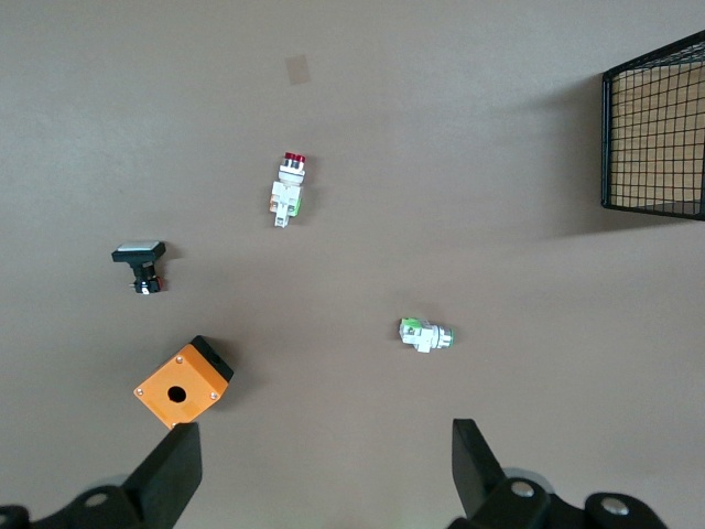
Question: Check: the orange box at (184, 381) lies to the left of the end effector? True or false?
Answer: True

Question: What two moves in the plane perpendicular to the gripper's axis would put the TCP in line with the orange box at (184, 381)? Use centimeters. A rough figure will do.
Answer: The gripper should go 19 centimeters to the left and 10 centimeters down.

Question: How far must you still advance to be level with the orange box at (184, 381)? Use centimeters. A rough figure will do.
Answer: Estimated 32 centimeters.

